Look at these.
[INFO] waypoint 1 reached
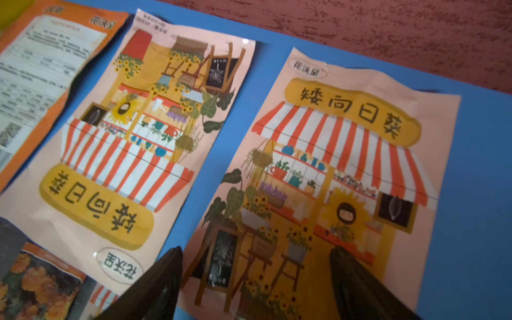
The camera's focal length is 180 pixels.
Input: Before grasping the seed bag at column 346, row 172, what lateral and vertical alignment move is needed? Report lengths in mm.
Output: right: 55; up: 32
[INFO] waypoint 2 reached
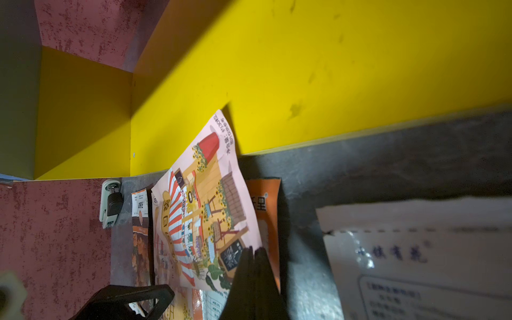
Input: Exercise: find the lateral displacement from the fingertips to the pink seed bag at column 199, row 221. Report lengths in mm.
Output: left: 46
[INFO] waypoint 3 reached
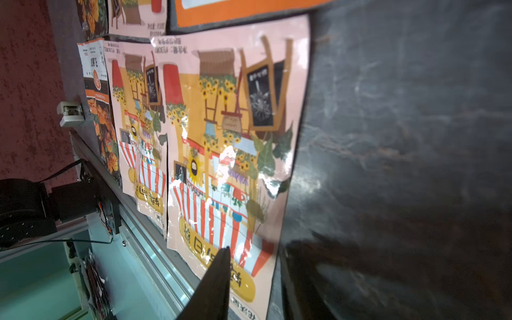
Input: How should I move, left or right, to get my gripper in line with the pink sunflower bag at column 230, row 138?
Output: left
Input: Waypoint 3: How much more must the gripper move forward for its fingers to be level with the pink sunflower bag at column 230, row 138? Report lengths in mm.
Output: 37
